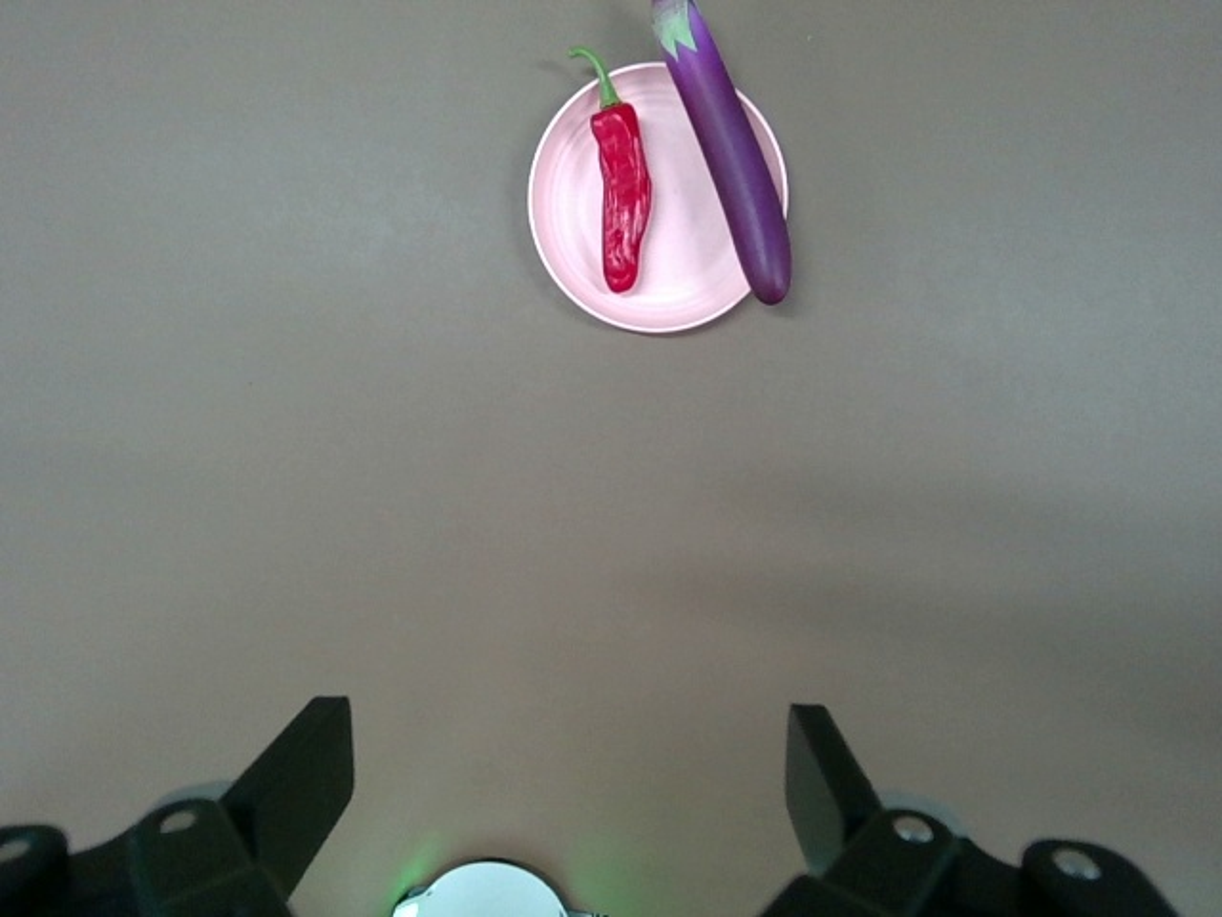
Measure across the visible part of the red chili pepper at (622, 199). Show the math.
Physical span ≈ 16.3 cm
Edge pixels: (601, 60), (635, 281)
Span in the image = √((635 − 601)² + (281 − 60)²) = 224 px
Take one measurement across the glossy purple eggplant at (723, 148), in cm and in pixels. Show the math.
Physical span ≈ 3.6 cm
Edge pixels: (706, 155), (754, 137)
Span in the image = √((754 − 706)² + (155 − 137)²) = 51 px
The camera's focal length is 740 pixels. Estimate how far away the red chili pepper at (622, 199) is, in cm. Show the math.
Distance = focal length × physical span / span in the image = 740 × 16.3 / 224 = 53.8 cm
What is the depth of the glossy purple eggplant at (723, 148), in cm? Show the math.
Distance = focal length × physical span / span in the image = 740 × 3.6 / 51 = 52.2 cm
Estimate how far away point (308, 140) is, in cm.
58.1
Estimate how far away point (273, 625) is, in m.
0.644
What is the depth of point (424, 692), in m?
0.651
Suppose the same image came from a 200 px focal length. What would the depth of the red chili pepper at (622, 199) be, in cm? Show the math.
Distance = focal length × physical span / span in the image = 200 × 16.3 / 224 = 14.6 cm
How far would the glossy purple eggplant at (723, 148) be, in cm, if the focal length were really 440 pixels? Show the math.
Distance = focal length × physical span / span in the image = 440 × 3.6 / 51 = 31.1 cm
